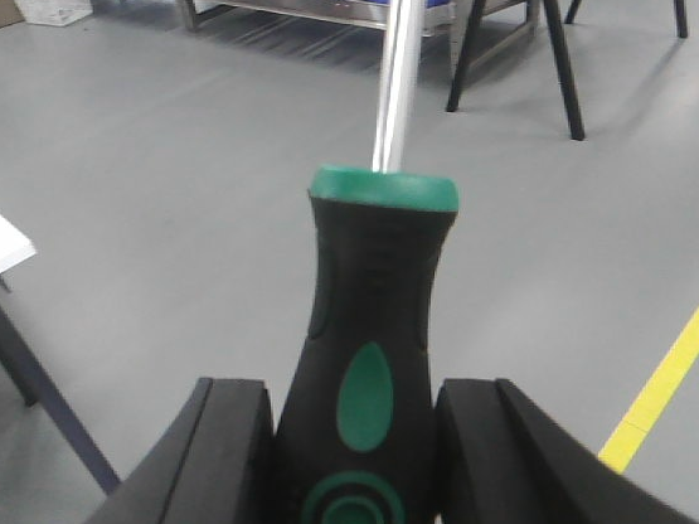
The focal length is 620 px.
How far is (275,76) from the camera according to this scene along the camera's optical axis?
3091 millimetres

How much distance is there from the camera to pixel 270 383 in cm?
155.9

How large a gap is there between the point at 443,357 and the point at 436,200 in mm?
1477

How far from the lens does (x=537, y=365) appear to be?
1475mm

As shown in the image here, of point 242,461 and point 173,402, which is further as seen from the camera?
point 173,402

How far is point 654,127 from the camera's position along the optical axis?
7.234 ft

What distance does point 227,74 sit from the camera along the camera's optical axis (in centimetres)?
318.3

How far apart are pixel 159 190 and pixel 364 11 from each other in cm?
114.2

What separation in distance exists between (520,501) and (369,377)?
2.9cm

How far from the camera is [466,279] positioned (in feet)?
5.713

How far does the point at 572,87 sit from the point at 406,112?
2.006 meters

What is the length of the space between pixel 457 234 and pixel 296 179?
70.2cm

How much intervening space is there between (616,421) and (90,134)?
2.511 m

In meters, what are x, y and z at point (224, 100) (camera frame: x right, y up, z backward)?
(-0.588, 0.766, -2.950)

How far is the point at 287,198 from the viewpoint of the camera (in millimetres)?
2205

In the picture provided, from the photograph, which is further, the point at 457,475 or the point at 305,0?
the point at 305,0

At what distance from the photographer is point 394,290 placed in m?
0.102

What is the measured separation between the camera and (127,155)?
2.650 meters

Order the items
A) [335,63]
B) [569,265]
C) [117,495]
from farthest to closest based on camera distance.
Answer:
[335,63]
[569,265]
[117,495]

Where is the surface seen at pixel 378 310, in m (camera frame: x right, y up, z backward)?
(0.005, -0.008, -0.102)

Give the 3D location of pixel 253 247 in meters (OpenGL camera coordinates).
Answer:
(-0.309, 0.047, -2.014)

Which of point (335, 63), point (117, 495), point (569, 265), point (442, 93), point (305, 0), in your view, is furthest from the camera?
point (335, 63)

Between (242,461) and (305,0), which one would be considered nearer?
(242,461)
